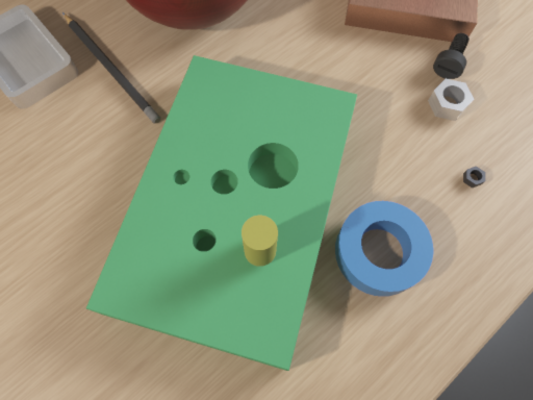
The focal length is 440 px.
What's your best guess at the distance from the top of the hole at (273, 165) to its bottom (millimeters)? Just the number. 16
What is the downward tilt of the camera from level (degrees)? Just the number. 69
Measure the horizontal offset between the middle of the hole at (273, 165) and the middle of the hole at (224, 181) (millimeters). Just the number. 34
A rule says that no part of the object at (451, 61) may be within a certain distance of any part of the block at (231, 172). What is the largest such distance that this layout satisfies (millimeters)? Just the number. 77
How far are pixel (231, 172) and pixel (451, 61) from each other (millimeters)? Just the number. 187
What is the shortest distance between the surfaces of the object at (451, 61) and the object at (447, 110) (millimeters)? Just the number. 8
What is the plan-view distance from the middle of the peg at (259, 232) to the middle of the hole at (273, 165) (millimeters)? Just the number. 58
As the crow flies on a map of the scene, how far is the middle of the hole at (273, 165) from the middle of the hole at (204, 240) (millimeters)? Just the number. 66
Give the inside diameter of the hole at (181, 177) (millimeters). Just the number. 11
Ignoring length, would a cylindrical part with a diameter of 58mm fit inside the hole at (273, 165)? No
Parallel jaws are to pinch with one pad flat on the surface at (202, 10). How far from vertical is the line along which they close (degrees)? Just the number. 82
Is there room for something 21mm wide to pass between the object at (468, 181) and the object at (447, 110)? Yes
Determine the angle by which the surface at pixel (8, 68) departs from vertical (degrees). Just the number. 90
